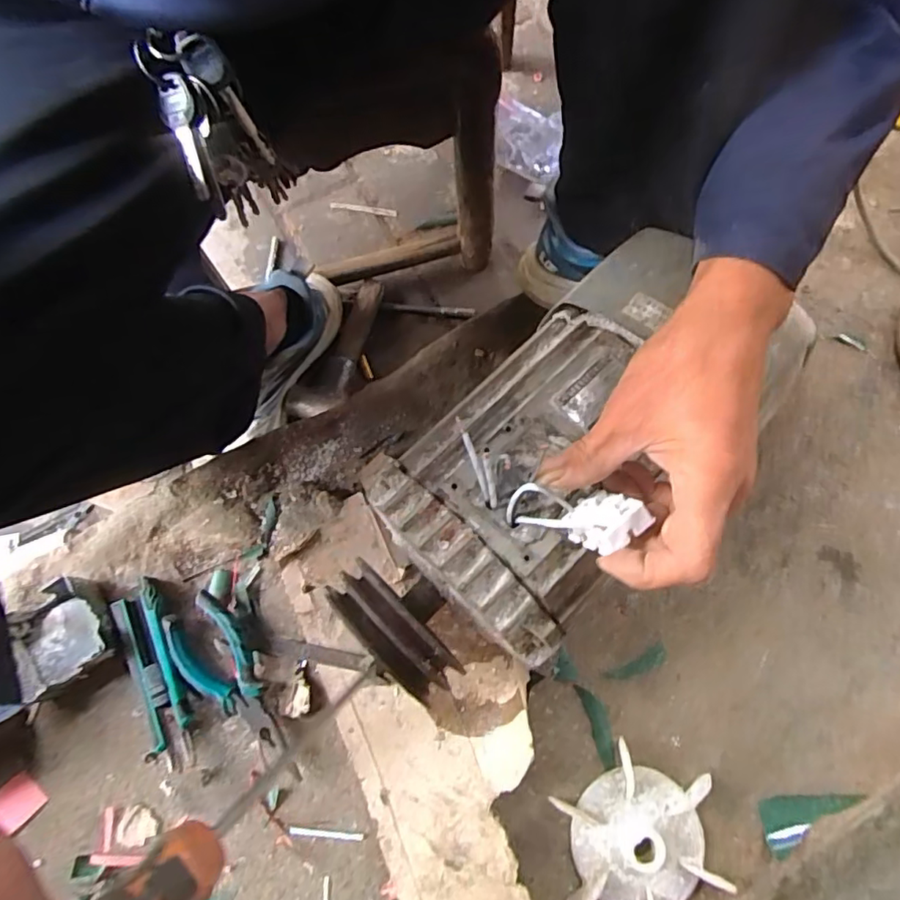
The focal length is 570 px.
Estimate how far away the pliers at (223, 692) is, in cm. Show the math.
Opposite edges: (163, 630), (283, 737)
Real size across the view ≈ 12.7 cm
Apparent size = √((283 − 163)² + (737 − 630)²) = 161 px
Distance from the camera = focal length × real size ÷ apparent size = 570 × 12.7 ÷ 161 = 45.0 cm
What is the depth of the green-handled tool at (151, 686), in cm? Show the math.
Opposite edges: (139, 582), (184, 768)
Real size across the view ≈ 15.4 cm
Apparent size = √((184 − 139)² + (768 − 582)²) = 191 px
Distance from the camera = focal length × real size ÷ apparent size = 570 × 15.4 ÷ 191 = 46.0 cm
